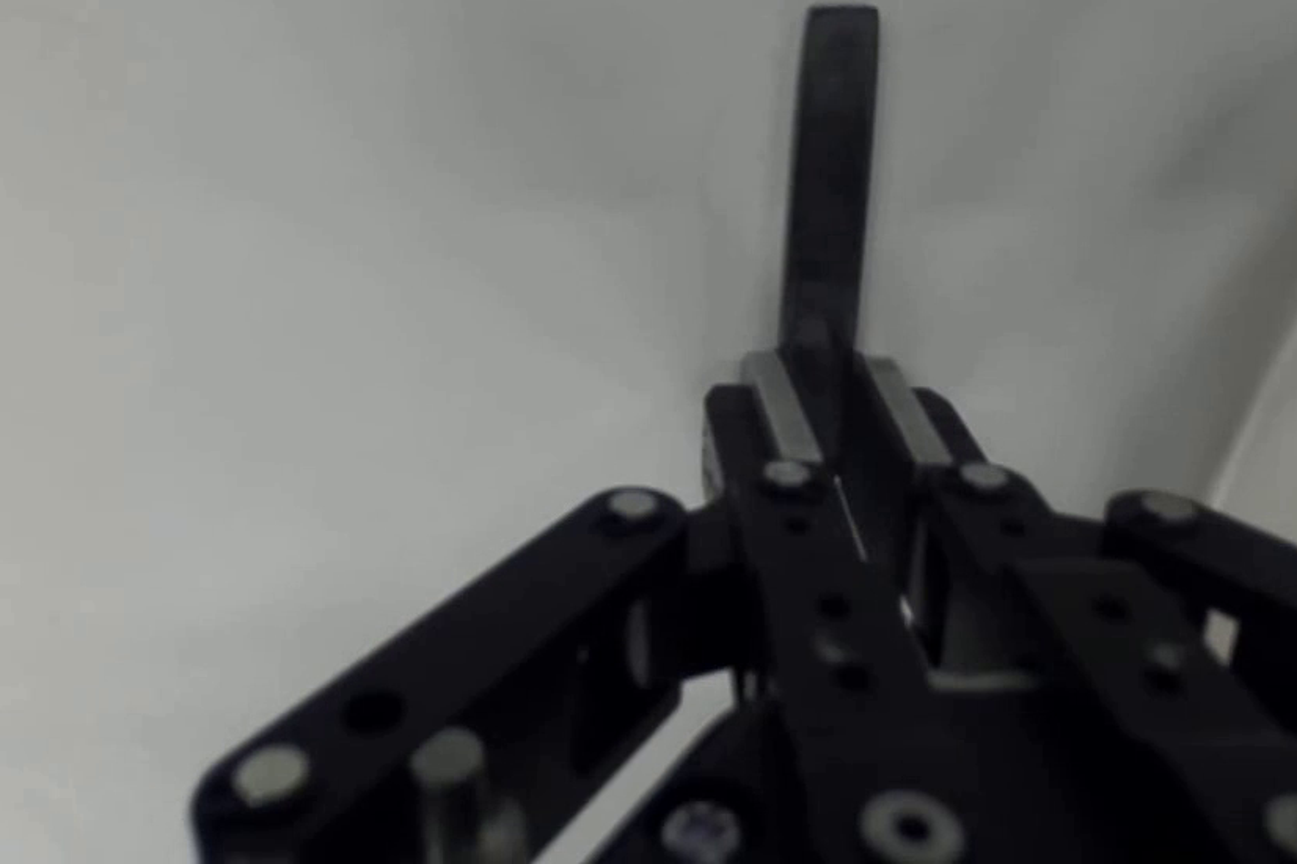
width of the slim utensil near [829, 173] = 12 millimeters
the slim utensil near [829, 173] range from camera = 159 millimeters
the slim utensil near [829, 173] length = 53 millimeters
